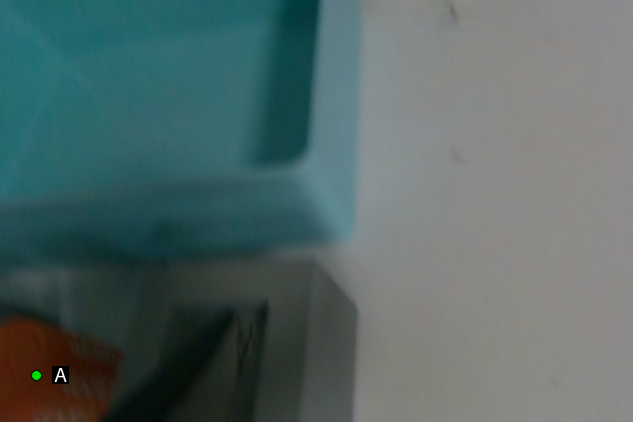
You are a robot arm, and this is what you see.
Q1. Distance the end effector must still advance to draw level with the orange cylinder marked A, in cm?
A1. 7.9cm

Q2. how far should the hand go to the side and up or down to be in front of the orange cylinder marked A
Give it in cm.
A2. left 16.9cm, down 11.2cm

